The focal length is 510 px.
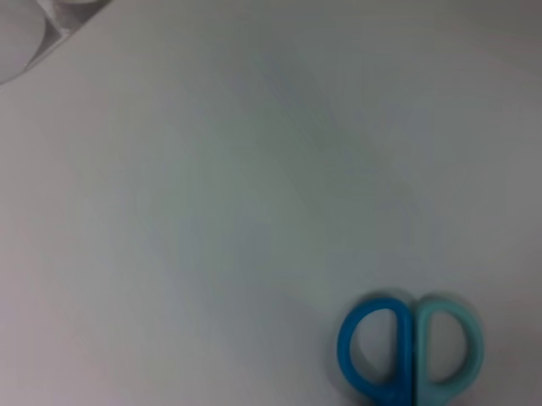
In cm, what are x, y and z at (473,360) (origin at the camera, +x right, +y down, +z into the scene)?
(7.0, 5.6, 18.4)

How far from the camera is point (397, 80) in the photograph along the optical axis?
7.57 inches

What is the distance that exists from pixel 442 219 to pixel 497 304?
0.037 metres

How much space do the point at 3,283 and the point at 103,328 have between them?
0.037m

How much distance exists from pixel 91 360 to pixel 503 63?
184 mm

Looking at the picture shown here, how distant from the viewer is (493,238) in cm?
19.2

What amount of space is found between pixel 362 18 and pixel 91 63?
0.100 metres

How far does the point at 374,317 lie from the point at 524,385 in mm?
61

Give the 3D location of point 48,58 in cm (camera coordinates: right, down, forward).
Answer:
(-8.0, -5.1, 18.2)

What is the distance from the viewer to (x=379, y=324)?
18.7cm

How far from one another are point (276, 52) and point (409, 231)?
0.082m

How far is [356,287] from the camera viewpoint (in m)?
0.187

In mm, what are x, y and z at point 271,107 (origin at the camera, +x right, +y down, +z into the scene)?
(-2, -35, 188)

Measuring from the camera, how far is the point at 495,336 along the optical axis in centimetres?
19.0

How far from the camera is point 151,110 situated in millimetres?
184

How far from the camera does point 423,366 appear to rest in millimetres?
180

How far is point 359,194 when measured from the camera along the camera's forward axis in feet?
0.619

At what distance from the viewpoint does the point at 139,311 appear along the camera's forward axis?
180 mm
